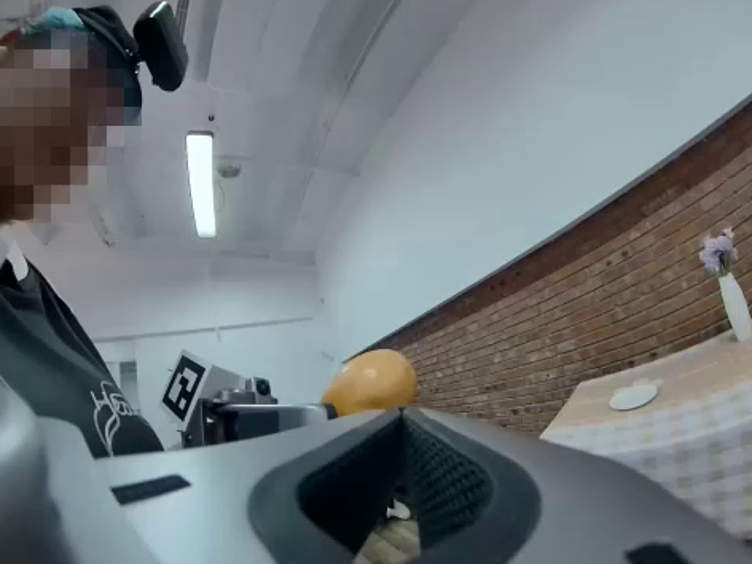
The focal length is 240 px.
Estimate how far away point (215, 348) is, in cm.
248.2
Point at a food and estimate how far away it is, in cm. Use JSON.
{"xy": [368, 381], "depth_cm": 16.6}
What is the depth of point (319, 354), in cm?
311.4
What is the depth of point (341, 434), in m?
0.080
